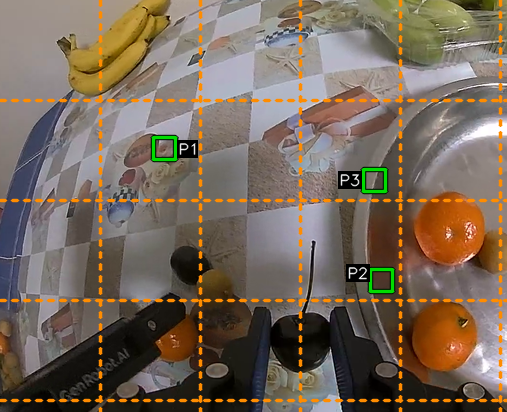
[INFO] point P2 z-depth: 136 mm
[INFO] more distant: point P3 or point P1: Point P1
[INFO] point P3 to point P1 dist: 212 mm
